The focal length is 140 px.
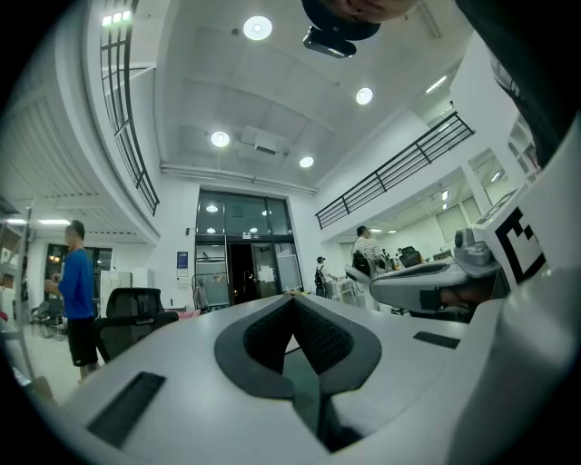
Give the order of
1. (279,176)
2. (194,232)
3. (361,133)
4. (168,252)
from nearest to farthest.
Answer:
(168,252) → (194,232) → (361,133) → (279,176)

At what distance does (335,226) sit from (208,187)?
16.332 feet

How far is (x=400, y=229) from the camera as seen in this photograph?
613.5cm

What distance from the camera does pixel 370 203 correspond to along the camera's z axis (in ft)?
13.288

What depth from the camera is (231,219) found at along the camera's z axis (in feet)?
14.868

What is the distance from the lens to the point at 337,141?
15.934 feet

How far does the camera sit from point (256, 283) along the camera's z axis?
4140 mm

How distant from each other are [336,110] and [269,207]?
4486 mm

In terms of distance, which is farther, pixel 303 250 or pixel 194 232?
pixel 303 250

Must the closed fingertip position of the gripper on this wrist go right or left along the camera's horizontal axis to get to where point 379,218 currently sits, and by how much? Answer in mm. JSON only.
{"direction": "right", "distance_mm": 3028}

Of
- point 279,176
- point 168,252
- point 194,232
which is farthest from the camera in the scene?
point 279,176

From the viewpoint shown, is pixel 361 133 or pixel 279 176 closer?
pixel 361 133

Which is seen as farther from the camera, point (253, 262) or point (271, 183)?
point (271, 183)

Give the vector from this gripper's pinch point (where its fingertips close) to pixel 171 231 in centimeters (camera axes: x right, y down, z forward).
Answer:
(-332.9, 2.5, 297.1)

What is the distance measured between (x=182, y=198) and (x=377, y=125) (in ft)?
22.821

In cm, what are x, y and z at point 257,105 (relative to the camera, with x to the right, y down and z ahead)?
(-102.9, -377.7, 330.3)

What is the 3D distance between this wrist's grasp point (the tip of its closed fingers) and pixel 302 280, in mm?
5159

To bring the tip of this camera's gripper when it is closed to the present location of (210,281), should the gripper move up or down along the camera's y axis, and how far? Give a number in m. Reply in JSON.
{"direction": "down", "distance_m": 1.473}

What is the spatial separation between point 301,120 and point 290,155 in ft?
5.043

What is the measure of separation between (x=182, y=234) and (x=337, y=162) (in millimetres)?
6079

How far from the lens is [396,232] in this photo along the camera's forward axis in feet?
20.830

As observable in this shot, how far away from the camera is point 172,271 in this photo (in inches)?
109.09

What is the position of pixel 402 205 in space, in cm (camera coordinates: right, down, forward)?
(346.7, -70.4, 352.3)

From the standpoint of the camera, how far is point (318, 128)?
4.386 meters

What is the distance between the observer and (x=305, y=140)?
4781 mm

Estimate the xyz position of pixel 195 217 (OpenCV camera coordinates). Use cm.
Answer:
(-284.8, -32.5, 360.5)

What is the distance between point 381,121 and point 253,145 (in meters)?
4.577
